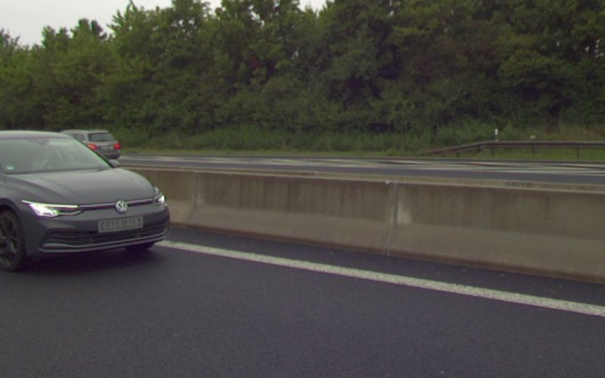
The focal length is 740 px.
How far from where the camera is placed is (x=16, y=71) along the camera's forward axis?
71885 millimetres

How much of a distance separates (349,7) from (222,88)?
1105cm

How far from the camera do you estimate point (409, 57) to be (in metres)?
44.8

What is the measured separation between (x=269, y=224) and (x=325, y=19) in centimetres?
4429

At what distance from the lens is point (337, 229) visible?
29.1ft

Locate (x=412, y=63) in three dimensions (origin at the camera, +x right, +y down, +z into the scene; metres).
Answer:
(6.68, -7.37, 44.19)

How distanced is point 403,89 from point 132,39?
24240 mm

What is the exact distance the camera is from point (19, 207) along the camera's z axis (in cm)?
814

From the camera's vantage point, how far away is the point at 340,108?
45487mm

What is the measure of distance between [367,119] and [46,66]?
31297 millimetres

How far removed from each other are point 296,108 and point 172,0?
52.8 feet

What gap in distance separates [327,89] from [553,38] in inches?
561

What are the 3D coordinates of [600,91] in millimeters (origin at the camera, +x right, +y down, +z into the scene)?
(15039, -4813, 36977)

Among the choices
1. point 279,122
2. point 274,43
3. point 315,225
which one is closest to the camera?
point 315,225

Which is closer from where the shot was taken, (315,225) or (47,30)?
(315,225)

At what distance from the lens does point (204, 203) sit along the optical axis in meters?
10.6

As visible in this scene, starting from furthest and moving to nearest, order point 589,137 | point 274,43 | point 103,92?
point 274,43 → point 103,92 → point 589,137

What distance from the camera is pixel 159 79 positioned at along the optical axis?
55.7m

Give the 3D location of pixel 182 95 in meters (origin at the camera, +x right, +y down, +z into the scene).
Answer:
(-8.82, -6.68, 53.87)

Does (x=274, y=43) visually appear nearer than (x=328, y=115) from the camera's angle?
No

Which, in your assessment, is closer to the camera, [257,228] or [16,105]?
[257,228]

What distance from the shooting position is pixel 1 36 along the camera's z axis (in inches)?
2862

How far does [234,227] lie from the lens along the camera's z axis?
10.0 meters
